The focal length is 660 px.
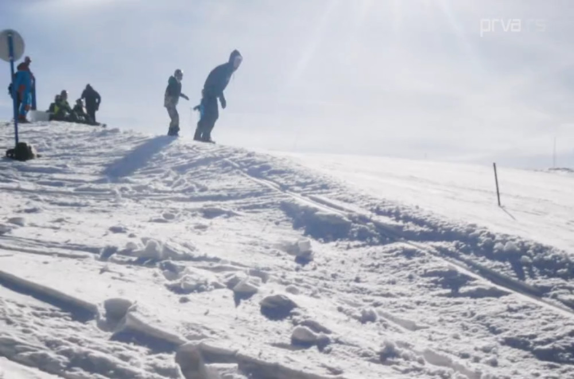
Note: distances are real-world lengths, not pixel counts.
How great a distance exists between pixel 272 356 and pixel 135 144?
9772mm

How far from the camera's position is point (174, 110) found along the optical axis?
16266mm

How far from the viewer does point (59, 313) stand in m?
4.93

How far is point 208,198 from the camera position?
928 centimetres

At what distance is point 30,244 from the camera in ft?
21.9

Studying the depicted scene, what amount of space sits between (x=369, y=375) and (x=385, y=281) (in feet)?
5.50

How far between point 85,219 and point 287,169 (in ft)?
12.3

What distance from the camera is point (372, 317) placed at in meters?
5.33

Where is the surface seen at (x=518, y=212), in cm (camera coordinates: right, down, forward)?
(331, 32, 937)

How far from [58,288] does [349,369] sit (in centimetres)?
245

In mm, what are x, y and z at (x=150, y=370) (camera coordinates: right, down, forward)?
(-896, 1186, 4297)

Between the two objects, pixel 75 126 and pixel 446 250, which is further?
pixel 75 126

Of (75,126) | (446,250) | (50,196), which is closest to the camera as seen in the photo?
(446,250)

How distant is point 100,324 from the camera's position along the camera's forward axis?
4844mm

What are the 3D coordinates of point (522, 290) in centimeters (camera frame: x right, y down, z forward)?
(199, 85, 555)

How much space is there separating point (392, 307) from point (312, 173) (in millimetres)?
5049

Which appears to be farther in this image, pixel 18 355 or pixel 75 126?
pixel 75 126

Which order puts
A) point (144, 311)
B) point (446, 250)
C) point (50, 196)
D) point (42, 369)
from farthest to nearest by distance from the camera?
1. point (50, 196)
2. point (446, 250)
3. point (144, 311)
4. point (42, 369)

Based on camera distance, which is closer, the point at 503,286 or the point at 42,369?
the point at 42,369

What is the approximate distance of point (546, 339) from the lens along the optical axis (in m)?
4.82

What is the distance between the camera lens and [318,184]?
9.59 m

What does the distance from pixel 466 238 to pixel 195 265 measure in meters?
2.77

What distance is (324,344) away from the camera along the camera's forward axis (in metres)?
4.89
